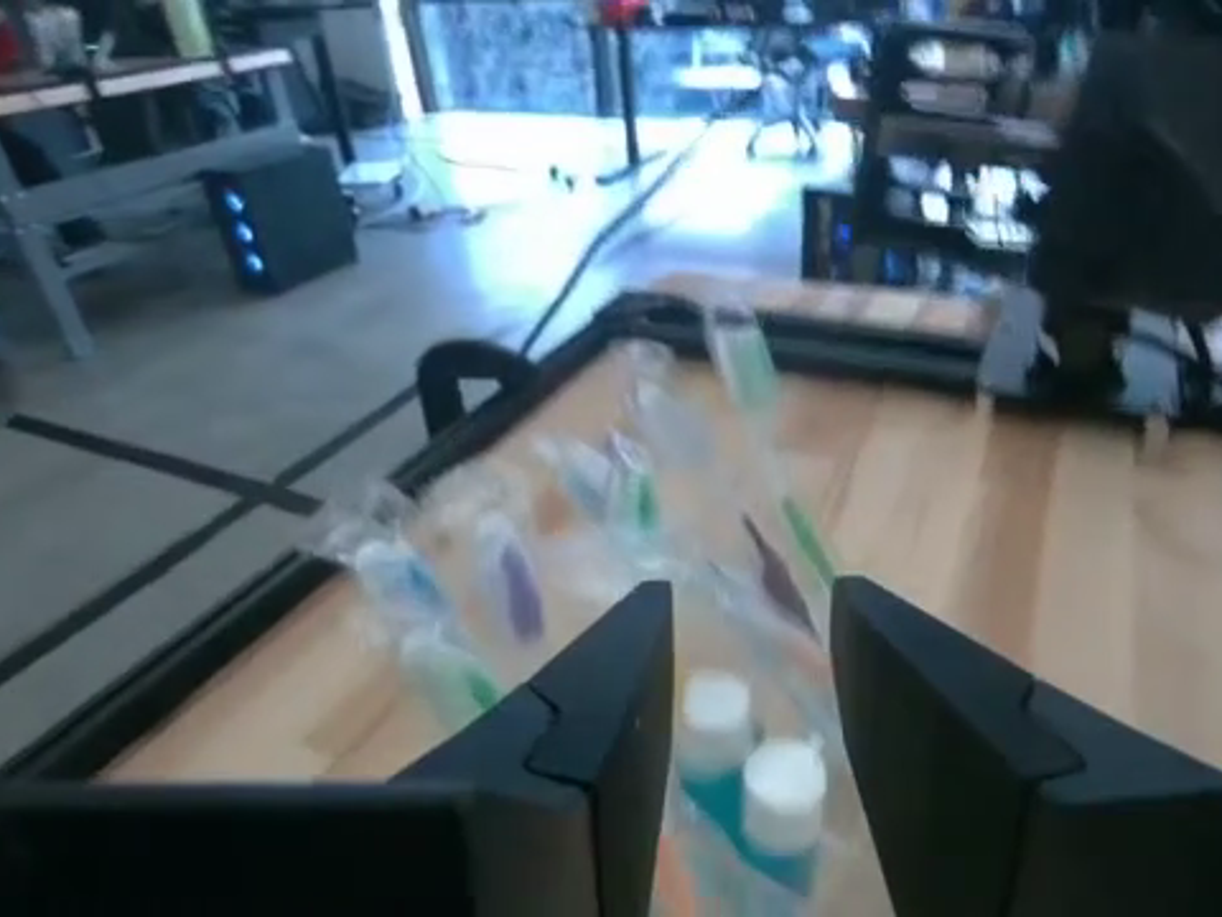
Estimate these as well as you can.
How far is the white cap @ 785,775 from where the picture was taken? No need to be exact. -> It's roughly 0.23m from the lens.
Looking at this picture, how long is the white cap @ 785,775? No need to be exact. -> I make the white cap @ 785,775 about 0.03m.
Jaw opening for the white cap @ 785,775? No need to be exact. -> 0.02m
